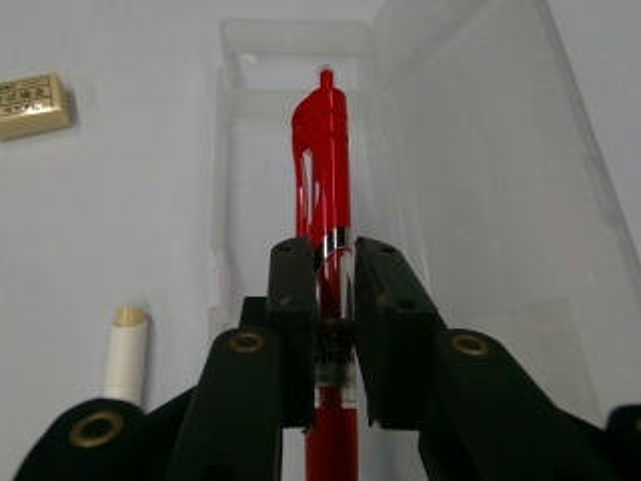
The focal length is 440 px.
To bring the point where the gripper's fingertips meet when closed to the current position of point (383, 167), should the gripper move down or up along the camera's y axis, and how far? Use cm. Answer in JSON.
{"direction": "up", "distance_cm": 4.0}

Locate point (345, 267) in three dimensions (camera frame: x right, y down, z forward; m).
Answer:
(0.005, 0.006, 0.095)

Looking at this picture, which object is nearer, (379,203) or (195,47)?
(379,203)

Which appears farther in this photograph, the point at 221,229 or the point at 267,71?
the point at 267,71

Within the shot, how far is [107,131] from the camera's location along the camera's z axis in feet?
0.635

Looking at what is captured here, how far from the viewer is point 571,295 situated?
0.382 ft

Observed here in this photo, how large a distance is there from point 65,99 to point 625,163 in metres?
0.269

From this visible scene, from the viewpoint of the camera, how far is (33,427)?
0.146m

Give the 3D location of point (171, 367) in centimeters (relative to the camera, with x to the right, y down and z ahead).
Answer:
(-5.6, 4.8, 16.0)

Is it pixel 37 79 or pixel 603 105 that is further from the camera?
pixel 603 105

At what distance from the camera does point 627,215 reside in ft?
0.689

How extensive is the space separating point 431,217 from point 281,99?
0.090 meters

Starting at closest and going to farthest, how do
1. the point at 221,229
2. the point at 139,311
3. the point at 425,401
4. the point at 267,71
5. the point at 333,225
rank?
the point at 425,401, the point at 333,225, the point at 139,311, the point at 221,229, the point at 267,71

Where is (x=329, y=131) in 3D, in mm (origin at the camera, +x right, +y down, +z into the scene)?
(2, -25, 100)

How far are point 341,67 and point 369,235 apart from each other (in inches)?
3.69

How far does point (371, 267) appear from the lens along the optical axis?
0.085 m

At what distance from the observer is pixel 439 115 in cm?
18.1

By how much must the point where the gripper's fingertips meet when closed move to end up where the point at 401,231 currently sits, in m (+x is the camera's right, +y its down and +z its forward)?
(0.035, -0.010, 0.080)

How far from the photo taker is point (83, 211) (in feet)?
0.583

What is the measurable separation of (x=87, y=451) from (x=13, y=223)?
0.163 metres

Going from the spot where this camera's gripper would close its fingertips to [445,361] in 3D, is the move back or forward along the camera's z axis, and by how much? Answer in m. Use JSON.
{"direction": "back", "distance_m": 0.048}

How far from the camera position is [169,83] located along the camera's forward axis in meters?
0.208

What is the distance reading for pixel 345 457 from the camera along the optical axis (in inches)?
3.35

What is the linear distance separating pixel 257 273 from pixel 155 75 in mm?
114

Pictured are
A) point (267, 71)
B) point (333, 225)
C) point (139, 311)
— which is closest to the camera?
point (333, 225)

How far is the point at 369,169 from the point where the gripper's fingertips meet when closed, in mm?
100

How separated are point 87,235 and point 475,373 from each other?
16.5cm
